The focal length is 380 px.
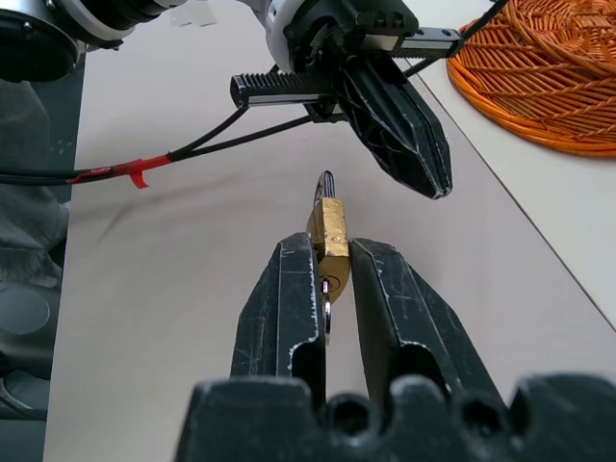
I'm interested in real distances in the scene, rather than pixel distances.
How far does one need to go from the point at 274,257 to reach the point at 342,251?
21mm

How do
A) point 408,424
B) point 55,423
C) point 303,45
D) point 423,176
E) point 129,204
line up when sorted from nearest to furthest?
point 408,424 < point 423,176 < point 303,45 < point 55,423 < point 129,204

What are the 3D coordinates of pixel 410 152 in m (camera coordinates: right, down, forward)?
(0.043, -0.030, 0.152)

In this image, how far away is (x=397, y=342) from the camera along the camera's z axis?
0.062m

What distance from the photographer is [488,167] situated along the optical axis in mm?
359

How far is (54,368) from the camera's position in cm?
23.3

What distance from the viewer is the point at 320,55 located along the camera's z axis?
18.4cm

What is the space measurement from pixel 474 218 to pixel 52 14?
0.339 m

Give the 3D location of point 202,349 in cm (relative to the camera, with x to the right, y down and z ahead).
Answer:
(-6.6, 7.9, 24.7)

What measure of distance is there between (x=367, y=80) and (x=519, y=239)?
0.734 ft

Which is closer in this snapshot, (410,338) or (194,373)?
(410,338)

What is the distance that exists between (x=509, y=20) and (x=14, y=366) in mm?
622

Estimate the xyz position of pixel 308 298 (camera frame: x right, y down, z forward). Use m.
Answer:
(0.001, 0.013, 0.070)

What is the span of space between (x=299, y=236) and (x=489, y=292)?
0.786ft

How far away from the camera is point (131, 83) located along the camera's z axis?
1.348 ft

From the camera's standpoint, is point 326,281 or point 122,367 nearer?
point 326,281

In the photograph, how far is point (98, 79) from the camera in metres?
0.411

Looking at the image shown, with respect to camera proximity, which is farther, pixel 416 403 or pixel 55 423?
pixel 55 423

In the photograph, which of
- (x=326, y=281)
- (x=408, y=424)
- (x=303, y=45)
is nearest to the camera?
(x=408, y=424)

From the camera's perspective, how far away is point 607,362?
25.7 centimetres

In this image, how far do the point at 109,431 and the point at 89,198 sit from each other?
0.183 meters

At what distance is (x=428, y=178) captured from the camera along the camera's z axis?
0.488 ft

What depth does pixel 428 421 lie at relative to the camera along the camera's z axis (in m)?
0.051
